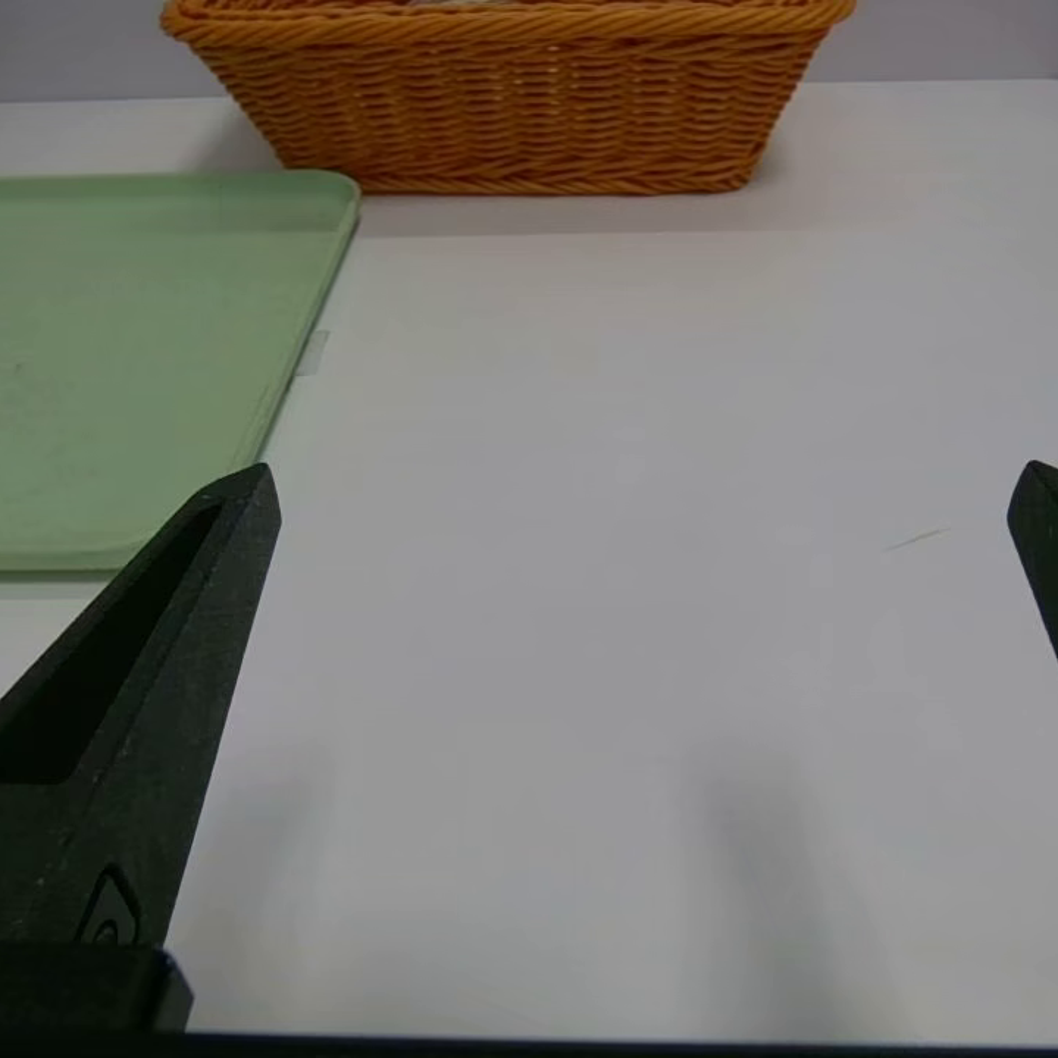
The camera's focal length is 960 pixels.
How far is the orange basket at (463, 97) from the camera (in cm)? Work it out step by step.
Actual size: about 24.3 cm
Edge pixels: (234, 96), (788, 96)
Size in pixels = 788 - 234 = 554 px
Distance from the camera = focal length * actual size / size in pixels = 960 * 24.3 / 554 = 42.1 cm
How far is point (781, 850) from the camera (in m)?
0.203
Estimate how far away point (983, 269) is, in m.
0.396
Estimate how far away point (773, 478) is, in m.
0.296
